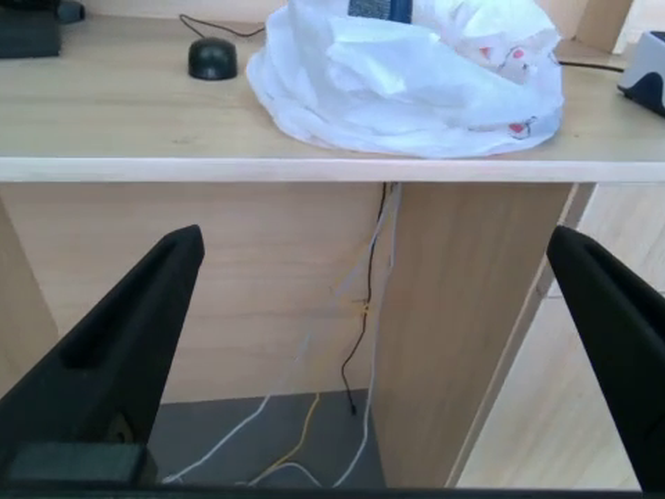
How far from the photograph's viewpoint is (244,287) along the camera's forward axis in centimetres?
104.3

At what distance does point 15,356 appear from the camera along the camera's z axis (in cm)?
88.9

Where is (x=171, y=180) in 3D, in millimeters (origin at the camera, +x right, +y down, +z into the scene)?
(-118, -50, 333)

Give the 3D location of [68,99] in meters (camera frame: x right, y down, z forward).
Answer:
(-0.242, -0.138, 0.419)

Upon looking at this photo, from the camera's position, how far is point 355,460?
1.154m

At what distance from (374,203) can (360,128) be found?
605mm

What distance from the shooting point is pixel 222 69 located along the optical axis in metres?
0.490

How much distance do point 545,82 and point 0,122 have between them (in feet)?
1.453

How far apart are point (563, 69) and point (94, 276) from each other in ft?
3.162

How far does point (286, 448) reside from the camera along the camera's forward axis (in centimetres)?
116.5

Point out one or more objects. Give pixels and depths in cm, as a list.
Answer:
- cabinet [651,381]: 8.5 cm

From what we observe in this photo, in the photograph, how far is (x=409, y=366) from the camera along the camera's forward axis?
0.896 metres

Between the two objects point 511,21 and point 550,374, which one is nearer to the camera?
point 511,21

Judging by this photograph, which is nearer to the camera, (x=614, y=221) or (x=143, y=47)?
(x=614, y=221)

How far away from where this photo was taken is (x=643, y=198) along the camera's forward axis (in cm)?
39.9

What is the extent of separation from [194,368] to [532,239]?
3.245ft

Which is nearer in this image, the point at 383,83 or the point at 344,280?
the point at 383,83

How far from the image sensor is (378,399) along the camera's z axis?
3.785 feet
